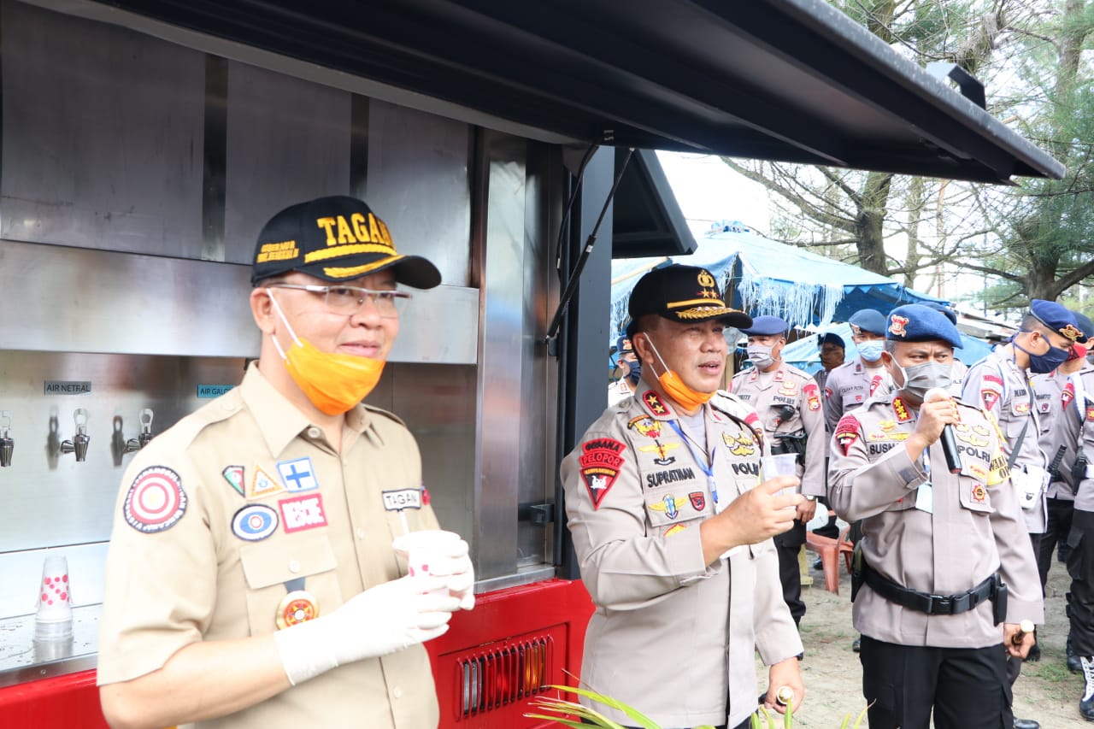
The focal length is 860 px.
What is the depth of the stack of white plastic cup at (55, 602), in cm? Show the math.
Edge pixels: (56, 554), (53, 640)
True size ≈ 24.2 cm
Apparent size = sqrt((56 - 53)^2 + (640 - 554)^2) = 86 px
Distance = focal length * true size / apparent size = 860 * 24.2 / 86 = 242.0 cm
